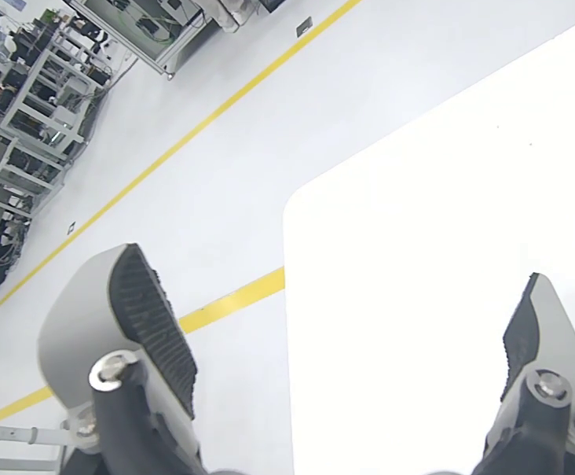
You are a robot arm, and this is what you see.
### So how far away from us is point (323, 34) in this picture? Roughly is fine. Reply in plain English.
The z-distance from the camera to point (323, 34) is 7 feet.

### Point (220, 256) further away than point (261, 95)?
No

### 5 feet: is point (152, 161) farther than that from the camera?
Yes

### i need the depth for point (147, 189)
Roughly is fine. Reply in plain English.
The estimated depth of point (147, 189) from the camera is 9 feet.

### Between point (152, 161) and point (323, 34), what's the distance? Roughly is fine. Reply in plain English.
Measured point to point, point (152, 161) and point (323, 34) are 5 feet apart.

### For point (430, 469) and point (349, 200), which is farther from the camera? Reply in plain English.
Between point (430, 469) and point (349, 200), the object deeper in the scene is point (349, 200).

